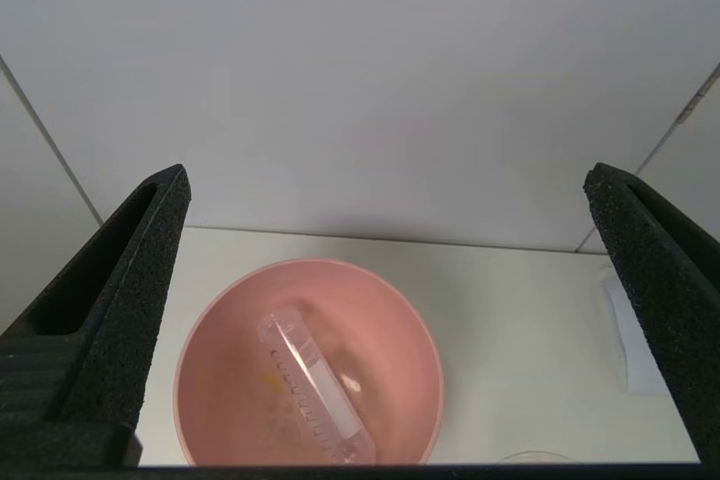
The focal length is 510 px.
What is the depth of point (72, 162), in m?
0.350
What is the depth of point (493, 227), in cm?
40.5
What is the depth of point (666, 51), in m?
0.264
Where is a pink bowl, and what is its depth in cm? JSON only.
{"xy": [387, 339], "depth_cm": 33.3}
